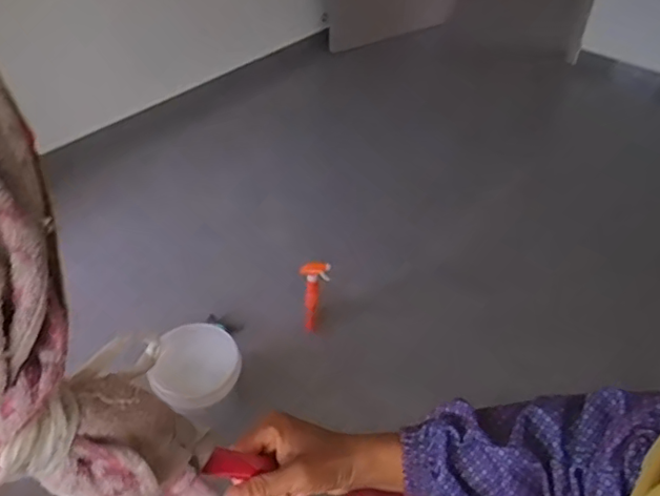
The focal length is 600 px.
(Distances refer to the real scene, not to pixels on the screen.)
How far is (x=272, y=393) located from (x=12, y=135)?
173.5cm

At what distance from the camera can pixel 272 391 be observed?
190.5 centimetres

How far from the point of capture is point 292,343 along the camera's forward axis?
6.286 feet

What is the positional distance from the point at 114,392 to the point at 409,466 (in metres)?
0.250

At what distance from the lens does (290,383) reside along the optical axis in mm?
1915

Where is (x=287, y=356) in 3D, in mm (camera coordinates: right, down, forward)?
(-137, 350, 1912)

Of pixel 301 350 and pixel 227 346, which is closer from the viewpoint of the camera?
pixel 227 346

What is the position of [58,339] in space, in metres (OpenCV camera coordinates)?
(-0.133, 0.045, 0.288)

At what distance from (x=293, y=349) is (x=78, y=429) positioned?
1.624 meters

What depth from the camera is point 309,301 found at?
195.4cm

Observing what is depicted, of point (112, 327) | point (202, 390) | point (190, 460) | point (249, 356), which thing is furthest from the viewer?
point (112, 327)

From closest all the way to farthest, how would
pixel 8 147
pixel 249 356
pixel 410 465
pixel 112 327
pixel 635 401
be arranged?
pixel 8 147 → pixel 635 401 → pixel 410 465 → pixel 249 356 → pixel 112 327

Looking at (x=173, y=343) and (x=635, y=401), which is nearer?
(x=635, y=401)

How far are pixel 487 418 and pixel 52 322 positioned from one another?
341 millimetres

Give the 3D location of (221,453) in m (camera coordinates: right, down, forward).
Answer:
(-0.081, 0.153, 0.438)

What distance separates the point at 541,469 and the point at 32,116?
7.764 ft

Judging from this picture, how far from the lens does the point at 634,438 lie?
1.271 ft

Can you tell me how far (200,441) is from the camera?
0.403m

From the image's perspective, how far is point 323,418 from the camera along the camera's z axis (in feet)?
6.319

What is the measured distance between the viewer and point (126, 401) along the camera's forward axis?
336mm

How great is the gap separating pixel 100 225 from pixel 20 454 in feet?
7.448

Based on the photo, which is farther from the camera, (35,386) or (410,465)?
(410,465)

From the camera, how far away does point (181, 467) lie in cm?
36.6
